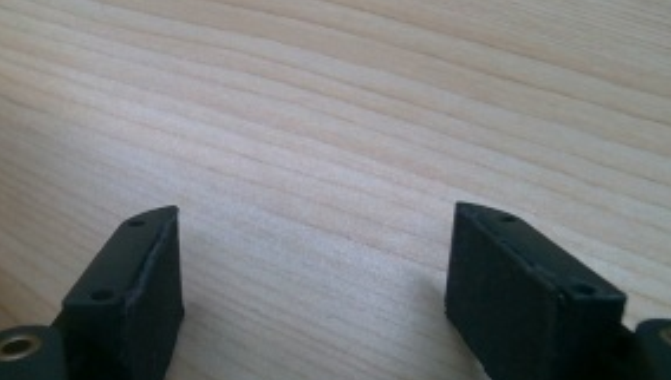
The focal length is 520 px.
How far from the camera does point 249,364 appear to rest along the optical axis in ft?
0.35

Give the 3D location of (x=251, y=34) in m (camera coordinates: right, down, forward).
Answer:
(-0.027, -0.049, 0.160)

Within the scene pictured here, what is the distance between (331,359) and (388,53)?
0.10 metres

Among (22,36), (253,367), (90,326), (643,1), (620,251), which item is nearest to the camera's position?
(90,326)

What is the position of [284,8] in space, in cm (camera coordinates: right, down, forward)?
(-1.7, -5.9, 16.8)

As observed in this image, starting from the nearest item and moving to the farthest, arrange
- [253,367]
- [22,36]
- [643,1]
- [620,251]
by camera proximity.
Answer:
1. [253,367]
2. [620,251]
3. [22,36]
4. [643,1]

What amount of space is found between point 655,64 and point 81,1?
180 mm

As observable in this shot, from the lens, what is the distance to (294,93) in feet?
0.49

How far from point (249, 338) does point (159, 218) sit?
0.120 ft

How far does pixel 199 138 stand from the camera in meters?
0.14

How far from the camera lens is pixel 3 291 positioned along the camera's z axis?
0.353 feet

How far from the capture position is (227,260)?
0.387ft

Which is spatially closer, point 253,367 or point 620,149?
point 253,367

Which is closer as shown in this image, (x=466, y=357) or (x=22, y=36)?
(x=466, y=357)

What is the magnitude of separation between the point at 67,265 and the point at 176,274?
0.04 metres

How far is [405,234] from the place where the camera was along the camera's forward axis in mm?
127

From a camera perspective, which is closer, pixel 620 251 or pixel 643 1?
pixel 620 251

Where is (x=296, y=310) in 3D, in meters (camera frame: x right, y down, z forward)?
(-0.009, 0.027, 0.113)

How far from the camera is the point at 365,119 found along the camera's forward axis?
0.477 ft

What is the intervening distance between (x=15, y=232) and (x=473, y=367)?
110 mm

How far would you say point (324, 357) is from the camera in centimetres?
10.8

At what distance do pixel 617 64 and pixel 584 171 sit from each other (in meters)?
0.04

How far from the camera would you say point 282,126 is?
14.1 centimetres
